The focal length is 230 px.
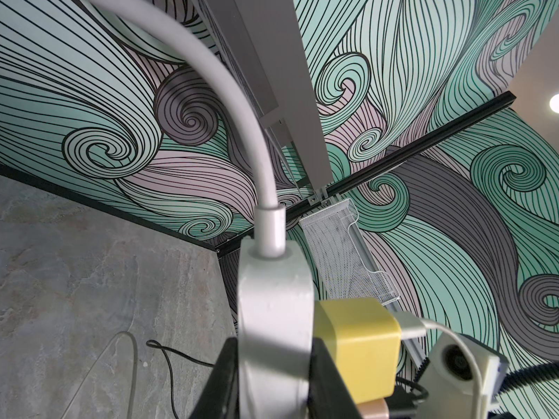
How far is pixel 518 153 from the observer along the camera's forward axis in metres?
0.66

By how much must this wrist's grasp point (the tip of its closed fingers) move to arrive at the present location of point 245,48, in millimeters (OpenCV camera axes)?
(-22, -165, 83)

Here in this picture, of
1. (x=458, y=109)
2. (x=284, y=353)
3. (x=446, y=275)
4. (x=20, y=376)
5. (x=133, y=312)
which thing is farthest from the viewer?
(x=458, y=109)

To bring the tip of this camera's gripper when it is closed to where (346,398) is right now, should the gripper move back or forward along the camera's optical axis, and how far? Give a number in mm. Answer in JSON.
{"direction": "back", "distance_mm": 37}

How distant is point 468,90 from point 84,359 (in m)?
0.93

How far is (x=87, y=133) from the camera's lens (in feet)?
1.11

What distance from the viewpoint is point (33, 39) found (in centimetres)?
24.2

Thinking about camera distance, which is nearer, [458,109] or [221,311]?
[221,311]

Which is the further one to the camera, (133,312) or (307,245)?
(307,245)

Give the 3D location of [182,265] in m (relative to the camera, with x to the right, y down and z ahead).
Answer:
(-0.237, 0.129, 0.565)

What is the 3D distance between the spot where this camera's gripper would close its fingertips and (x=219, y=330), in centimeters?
56.3

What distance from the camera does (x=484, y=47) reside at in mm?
514

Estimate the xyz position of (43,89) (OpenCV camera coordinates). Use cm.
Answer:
(-28.9, -13.7, 27.8)

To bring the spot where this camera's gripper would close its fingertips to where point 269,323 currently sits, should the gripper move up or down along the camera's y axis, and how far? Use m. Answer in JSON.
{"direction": "up", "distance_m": 0.022}

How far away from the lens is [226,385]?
0.06 m

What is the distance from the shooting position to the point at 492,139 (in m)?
0.69

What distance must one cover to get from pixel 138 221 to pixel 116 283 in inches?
6.02

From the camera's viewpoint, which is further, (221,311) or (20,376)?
(221,311)

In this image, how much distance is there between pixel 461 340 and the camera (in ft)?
0.63

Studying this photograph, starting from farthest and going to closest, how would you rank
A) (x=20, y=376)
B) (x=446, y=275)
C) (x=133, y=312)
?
(x=446, y=275), (x=133, y=312), (x=20, y=376)

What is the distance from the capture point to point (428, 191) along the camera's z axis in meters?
0.69

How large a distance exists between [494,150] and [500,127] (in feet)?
0.23

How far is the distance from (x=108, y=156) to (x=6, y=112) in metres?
0.12

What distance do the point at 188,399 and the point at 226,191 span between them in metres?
0.40

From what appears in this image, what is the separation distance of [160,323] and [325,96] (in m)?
0.51

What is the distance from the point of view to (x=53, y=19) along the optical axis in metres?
0.24

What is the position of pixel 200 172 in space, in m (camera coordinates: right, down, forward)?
(-0.169, -0.074, 0.498)
